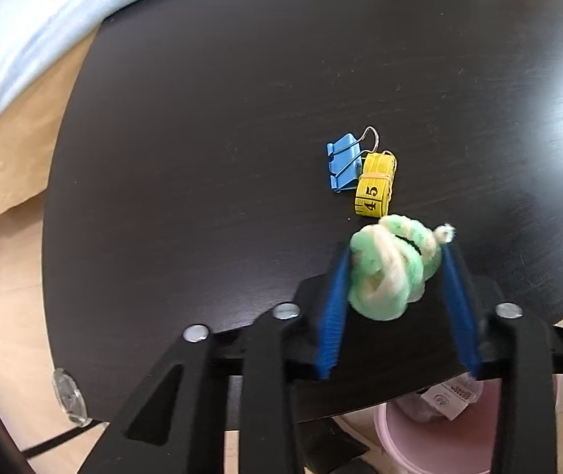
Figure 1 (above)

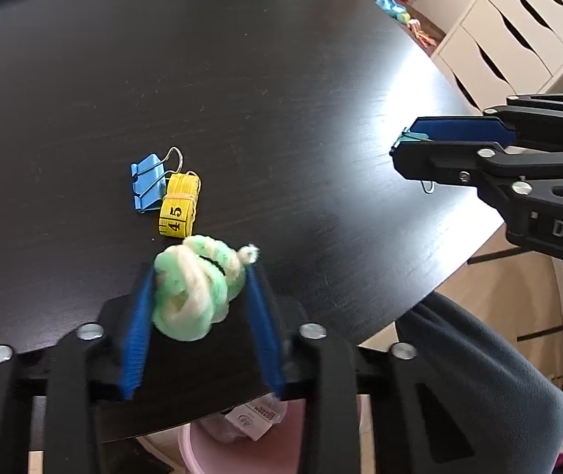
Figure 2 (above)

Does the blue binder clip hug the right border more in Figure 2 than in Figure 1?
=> no
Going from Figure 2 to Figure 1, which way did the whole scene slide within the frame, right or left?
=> right
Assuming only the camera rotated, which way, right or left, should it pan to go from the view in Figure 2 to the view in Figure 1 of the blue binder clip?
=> left
